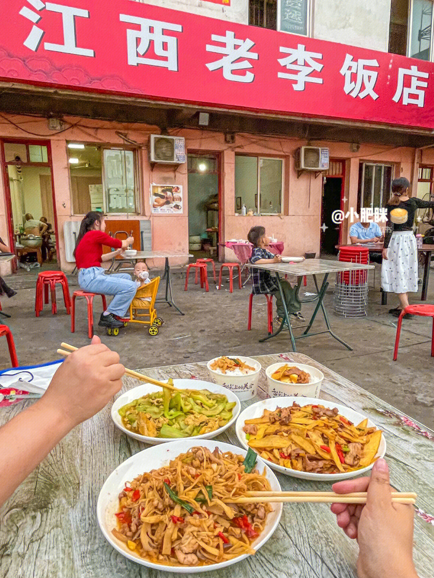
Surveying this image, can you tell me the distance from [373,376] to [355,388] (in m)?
2.24

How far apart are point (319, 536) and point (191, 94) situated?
25.6 feet

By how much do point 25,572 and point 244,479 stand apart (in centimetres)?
50

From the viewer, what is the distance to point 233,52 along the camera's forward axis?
7406 mm

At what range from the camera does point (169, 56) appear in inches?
275

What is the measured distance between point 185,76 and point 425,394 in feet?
22.3

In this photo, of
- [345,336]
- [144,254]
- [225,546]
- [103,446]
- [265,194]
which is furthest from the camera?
[265,194]

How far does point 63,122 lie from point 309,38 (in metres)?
5.59

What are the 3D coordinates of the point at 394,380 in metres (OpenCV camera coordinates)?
(1.65, 0.85, 3.48)

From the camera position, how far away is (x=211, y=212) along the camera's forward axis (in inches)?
585

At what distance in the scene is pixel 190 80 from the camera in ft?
23.8

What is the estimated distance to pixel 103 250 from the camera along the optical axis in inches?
364

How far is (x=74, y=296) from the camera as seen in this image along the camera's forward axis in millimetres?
4930

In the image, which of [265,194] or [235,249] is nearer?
[235,249]

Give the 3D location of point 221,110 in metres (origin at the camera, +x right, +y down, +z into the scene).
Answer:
(0.09, -3.79, 7.94)

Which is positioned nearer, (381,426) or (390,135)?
(381,426)

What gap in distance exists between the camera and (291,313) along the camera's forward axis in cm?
470

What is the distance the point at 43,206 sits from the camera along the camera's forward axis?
14703 millimetres

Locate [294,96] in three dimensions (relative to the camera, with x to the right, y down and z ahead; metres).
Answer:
(1.67, -4.14, 8.06)

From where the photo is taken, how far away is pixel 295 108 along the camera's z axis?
8.12m

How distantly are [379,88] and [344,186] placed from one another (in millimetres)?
3170

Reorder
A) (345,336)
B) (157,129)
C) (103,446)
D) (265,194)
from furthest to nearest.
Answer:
(265,194)
(157,129)
(345,336)
(103,446)

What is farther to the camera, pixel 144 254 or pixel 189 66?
pixel 189 66
